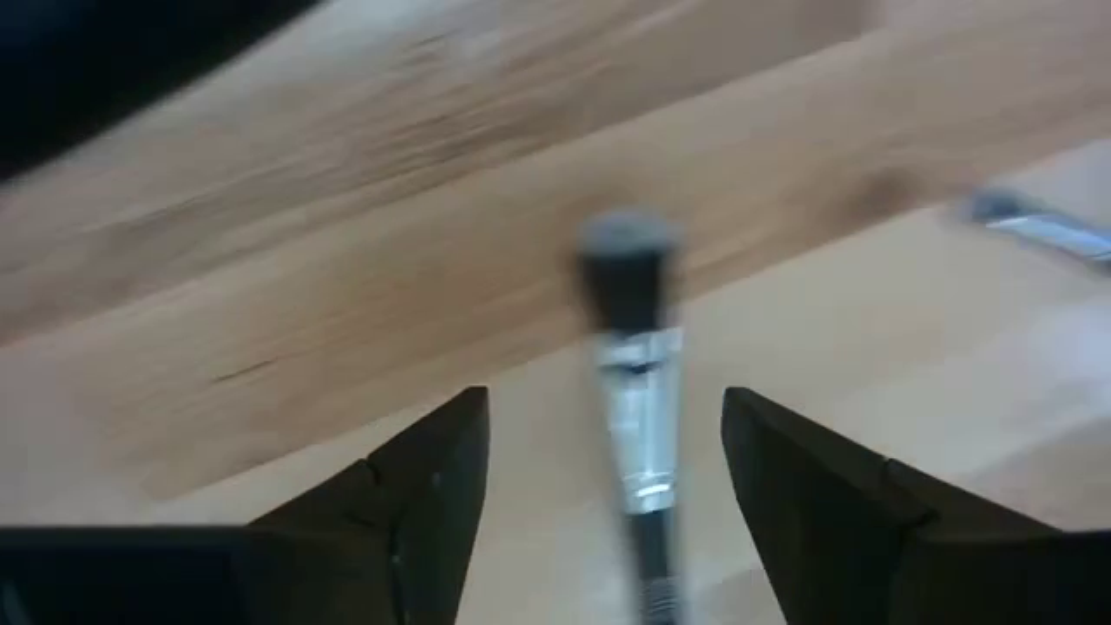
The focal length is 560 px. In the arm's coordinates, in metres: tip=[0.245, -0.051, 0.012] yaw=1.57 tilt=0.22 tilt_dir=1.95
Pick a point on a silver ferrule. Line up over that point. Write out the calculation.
Silver ferrule: pixel (637, 358)
Going straight down, the gripper lands at: (579, 369)
Offset right in the picture ≈ 0.015 m
Offset up in the picture ≈ 0.002 m
Picture right, in the arm's axes = (cos(yaw), sin(yaw)) = (cos(1.57), sin(1.57)) = (0.001, 1.000)
Picture up, in the arm's axes = (-sin(yaw), cos(yaw)) = (-1.000, 0.001)
Move = offset right × picture right + offset up × picture up = 0.015 × (0.001, 1.000) + 0.002 × (-1.000, 0.001) = (-0.002, 0.015) m
Goal = tip + move = (0.245, -0.051) + (-0.002, 0.015) = (0.243, -0.036) m
Distance to move = √((-0.002)² + 0.015²) = 0.015 m
Already lined up (within 0.02 m)? 0.015 < 0.02, so yes
